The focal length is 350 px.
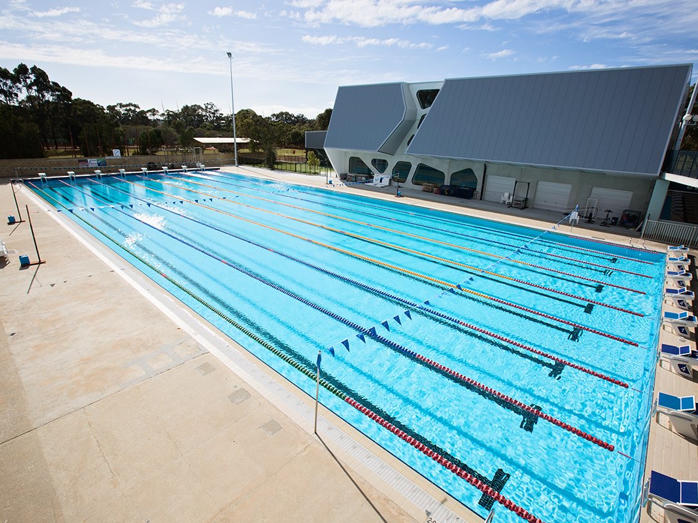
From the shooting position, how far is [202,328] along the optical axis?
7306mm

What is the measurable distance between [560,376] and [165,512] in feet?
22.0

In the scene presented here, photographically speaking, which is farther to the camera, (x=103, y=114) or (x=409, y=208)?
(x=103, y=114)

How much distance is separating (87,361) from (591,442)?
8.25 meters

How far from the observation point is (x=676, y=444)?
478 cm

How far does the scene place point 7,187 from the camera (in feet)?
71.5

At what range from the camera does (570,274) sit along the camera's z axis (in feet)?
36.9

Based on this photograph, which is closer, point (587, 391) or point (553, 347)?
point (587, 391)

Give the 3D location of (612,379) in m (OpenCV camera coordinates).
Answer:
(5.03, 2.25, 6.55)

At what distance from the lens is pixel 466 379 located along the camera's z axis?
6.52 meters

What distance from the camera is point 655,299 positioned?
31.3ft

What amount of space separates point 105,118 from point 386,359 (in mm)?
53344

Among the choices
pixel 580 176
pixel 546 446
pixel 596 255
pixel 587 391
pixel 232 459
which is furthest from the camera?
pixel 580 176

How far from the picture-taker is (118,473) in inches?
163

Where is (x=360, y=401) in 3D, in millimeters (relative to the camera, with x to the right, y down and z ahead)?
(195, 2395, 5974)

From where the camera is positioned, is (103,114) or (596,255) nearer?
(596,255)

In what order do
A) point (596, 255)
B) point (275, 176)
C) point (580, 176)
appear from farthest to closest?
1. point (275, 176)
2. point (580, 176)
3. point (596, 255)

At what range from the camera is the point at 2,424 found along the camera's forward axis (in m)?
4.83

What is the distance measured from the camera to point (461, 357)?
7.17m

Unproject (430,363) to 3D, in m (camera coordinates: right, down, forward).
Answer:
(1.62, 2.02, 6.93)

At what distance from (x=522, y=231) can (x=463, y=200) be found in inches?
252

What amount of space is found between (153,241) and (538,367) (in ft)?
42.9

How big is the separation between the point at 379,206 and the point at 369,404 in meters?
15.5
